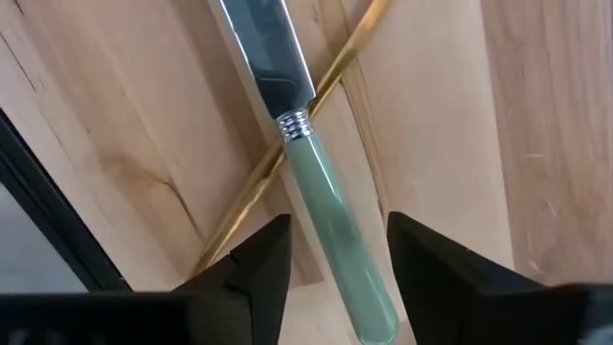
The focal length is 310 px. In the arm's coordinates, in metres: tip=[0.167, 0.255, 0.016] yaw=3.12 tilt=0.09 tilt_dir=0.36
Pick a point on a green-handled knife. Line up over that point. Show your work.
Green-handled knife: at (329, 213)
Going straight down, the gripper lands at: (342, 218)
Offset right in the image ~ -0.004 m
Offset up in the image ~ 0.002 m
Image right, in the arm's axes = (cos(yaw), sin(yaw)) = (cos(3.12), sin(3.12)) = (-1.000, 0.022)
Image up, in the arm's axes = (-sin(yaw), cos(yaw)) = (-0.022, -1.000)
Move = offset right * image right + offset up * image up = -0.004 * (-1.000, 0.022) + 0.002 * (-0.022, -1.000) = (0.004, -0.002) m
Target = tip + move = (0.167, 0.255) + (0.004, -0.002) = (0.171, 0.253) m
Distance to move = sqrt(0.004**2 + (-0.002)**2) = 0.004 m
Lined up before the move (within 0.02 m)? 0.004 < 0.02, so yes
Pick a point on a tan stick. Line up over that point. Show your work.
Tan stick: at (260, 179)
Going straight down, the gripper lands at: (342, 218)
Offset right in the image ~ -0.035 m
Offset up in the image ~ 0.006 m
Image right, in the arm's axes = (cos(yaw), sin(yaw)) = (cos(3.12), sin(3.12)) = (-1.000, 0.022)
Image up, in the arm's axes = (-sin(yaw), cos(yaw)) = (-0.022, -1.000)
Move = offset right * image right + offset up * image up = -0.035 * (-1.000, 0.022) + 0.006 * (-0.022, -1.000) = (0.035, -0.007) m
Target = tip + move = (0.167, 0.255) + (0.035, -0.007) = (0.202, 0.248) m
Distance to move = sqrt(0.035**2 + (-0.007)**2) = 0.036 m
Lined up before the move (within 0.02 m)? 0.036 >= 0.02, so no
